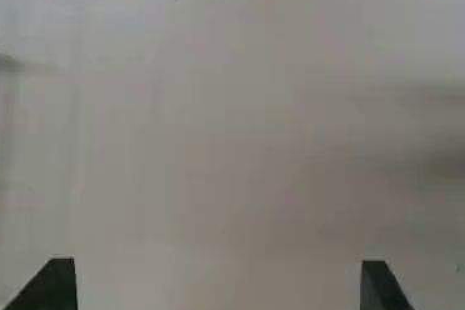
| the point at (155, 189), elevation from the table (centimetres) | 0.0 |
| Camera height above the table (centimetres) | 60.6 |
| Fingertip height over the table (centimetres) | 46.1 |
